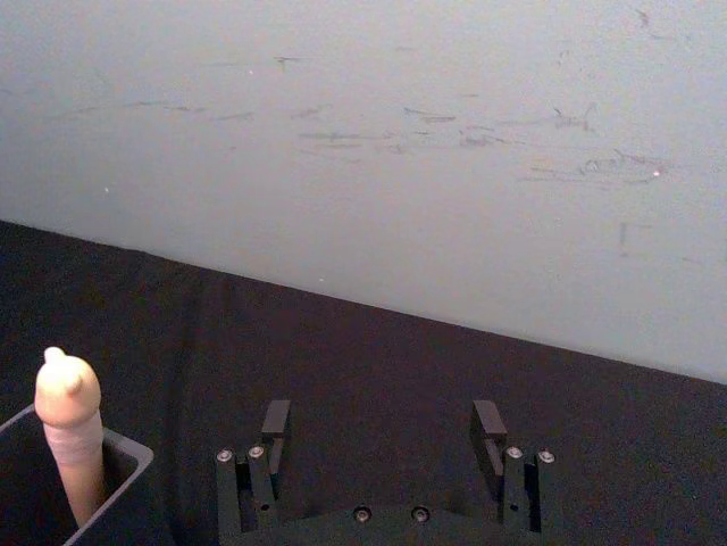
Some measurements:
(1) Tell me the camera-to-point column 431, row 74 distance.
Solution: 31.8 centimeters.
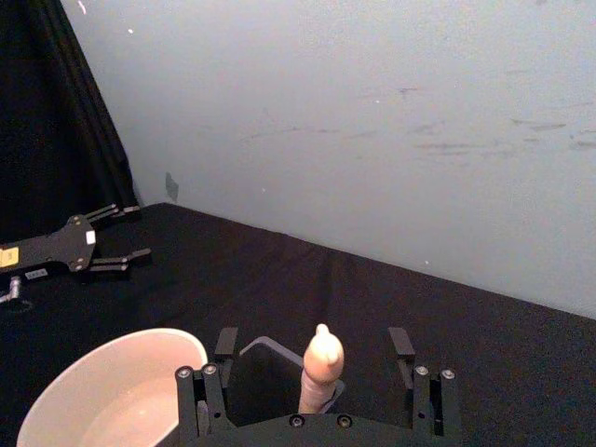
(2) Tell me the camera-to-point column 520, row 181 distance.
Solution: 34.0 centimeters.
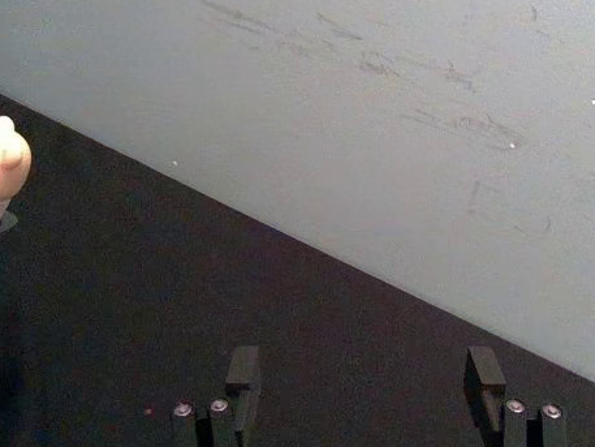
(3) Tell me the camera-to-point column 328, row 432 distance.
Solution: 30.6 centimeters.
